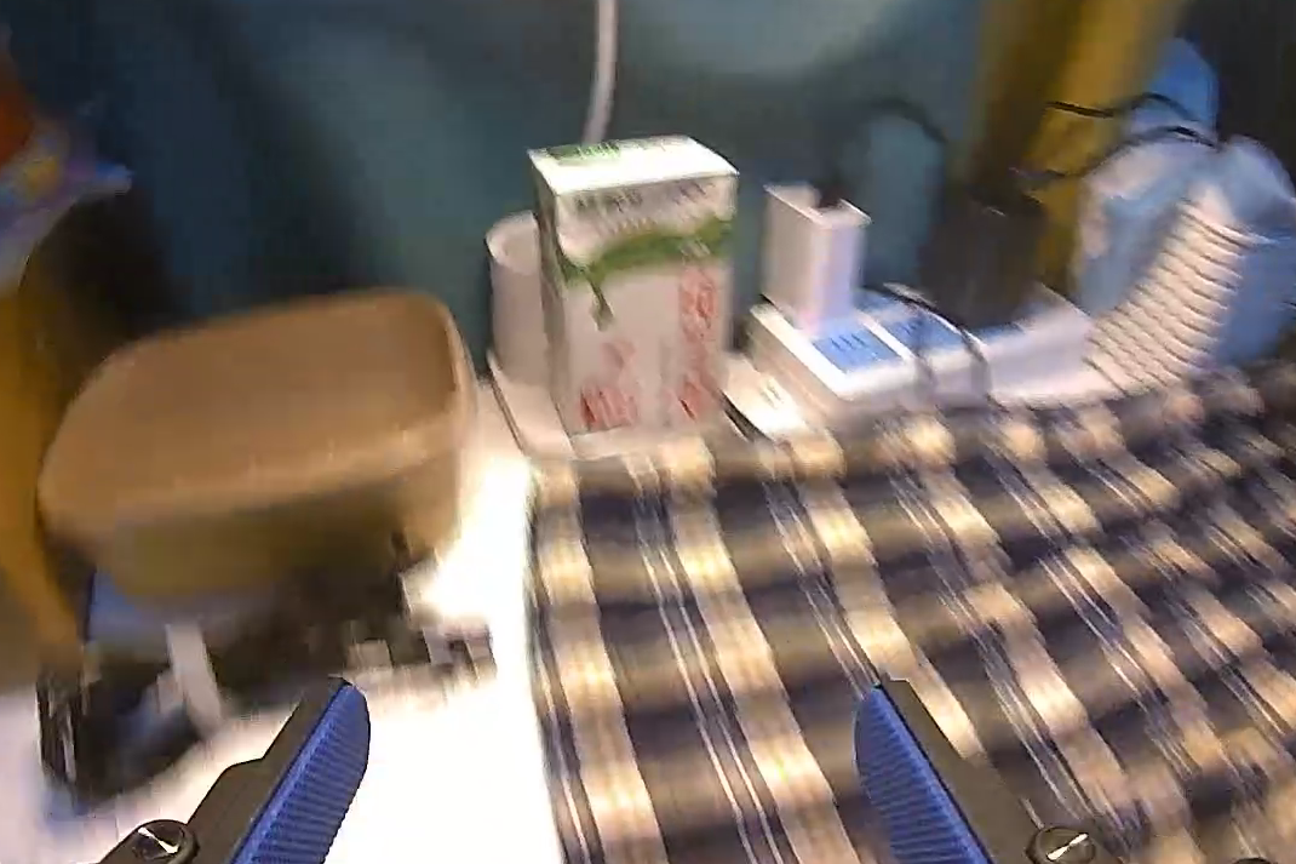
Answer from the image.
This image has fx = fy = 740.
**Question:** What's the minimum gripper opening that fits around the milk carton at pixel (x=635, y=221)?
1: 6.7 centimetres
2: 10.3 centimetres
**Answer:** 1

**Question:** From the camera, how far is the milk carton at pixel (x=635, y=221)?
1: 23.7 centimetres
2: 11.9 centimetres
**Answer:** 1

